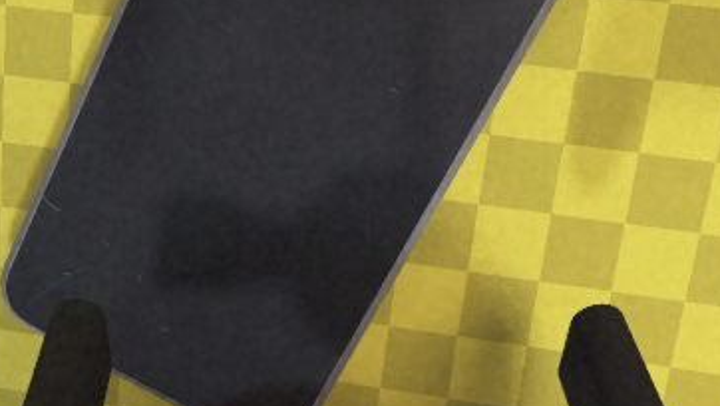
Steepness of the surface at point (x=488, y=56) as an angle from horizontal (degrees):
0°
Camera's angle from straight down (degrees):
15°
